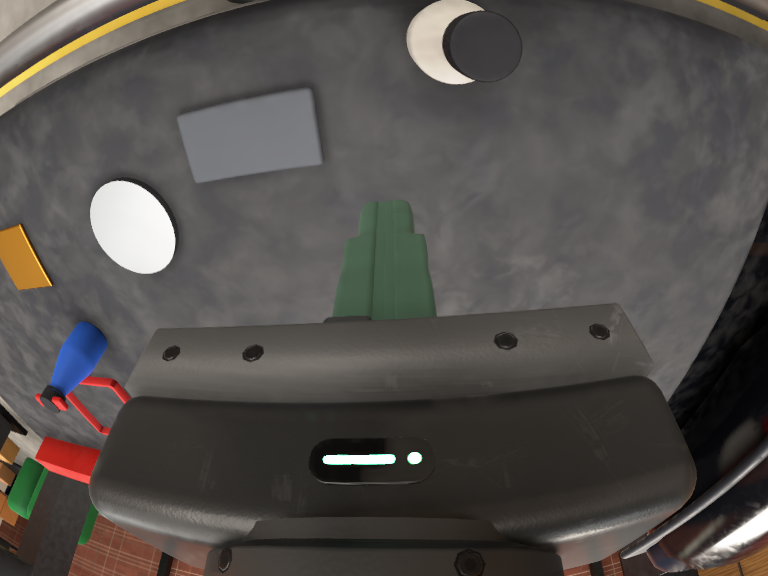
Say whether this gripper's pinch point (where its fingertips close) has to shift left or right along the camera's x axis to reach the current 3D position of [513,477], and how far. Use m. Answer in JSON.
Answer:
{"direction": "right", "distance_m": 0.017}

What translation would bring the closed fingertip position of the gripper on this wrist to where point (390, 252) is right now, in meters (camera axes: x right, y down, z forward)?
(0.001, 0.017, -0.038)

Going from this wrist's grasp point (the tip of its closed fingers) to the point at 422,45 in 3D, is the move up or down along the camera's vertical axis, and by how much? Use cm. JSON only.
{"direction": "up", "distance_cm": 9.6}

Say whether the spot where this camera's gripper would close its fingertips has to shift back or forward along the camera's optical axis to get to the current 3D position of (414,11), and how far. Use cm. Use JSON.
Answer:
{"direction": "forward", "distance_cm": 4.5}

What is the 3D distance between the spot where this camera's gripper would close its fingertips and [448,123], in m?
0.14

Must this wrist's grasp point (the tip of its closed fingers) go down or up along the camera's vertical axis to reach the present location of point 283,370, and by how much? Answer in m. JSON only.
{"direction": "down", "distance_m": 0.044}

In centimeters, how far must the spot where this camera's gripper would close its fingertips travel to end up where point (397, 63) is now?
14.2

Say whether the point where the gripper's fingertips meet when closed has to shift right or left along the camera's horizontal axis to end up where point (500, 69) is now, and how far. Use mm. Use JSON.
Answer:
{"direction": "right", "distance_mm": 44}

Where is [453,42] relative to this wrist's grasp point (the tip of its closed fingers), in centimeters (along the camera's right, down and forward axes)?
(2.5, -6.5, -3.8)

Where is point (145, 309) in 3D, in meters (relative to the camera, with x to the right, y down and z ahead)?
(-0.266, 0.024, 0.371)

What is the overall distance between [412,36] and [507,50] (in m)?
0.08

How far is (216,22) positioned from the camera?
0.685ft

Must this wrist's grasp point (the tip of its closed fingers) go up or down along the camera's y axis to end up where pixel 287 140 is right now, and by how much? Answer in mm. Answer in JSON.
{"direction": "up", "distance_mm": 78}

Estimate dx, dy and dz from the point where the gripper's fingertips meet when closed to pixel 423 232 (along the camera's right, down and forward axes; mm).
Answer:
(31, -17, 151)

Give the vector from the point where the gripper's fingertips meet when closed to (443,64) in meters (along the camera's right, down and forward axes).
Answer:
(0.027, -0.079, 0.000)

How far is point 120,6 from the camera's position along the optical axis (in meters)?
0.14

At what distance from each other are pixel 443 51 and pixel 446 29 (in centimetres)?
1.0

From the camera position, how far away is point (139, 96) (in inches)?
9.20

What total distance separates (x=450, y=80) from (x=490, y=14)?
0.07 m

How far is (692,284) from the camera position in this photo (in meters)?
0.34
